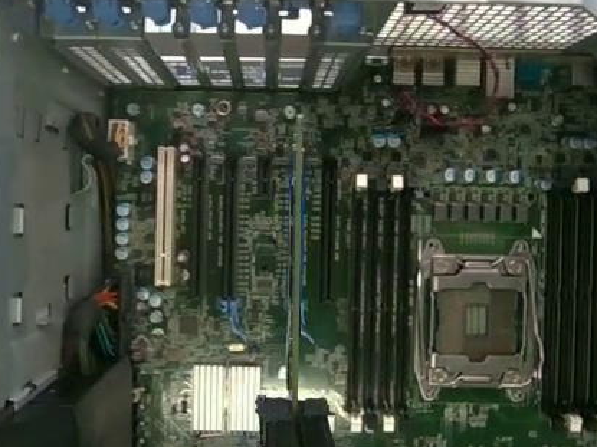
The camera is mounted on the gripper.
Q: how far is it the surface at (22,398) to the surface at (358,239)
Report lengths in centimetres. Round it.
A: From the surface at (22,398) to the surface at (358,239) it is 21 cm.
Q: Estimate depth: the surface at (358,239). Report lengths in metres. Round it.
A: Seen from the camera, the surface at (358,239) lies at a depth of 0.36 m.
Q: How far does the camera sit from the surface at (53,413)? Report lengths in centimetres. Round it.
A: Looking through the camera, the surface at (53,413) is about 24 cm away.
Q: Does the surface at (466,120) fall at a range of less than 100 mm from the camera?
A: no
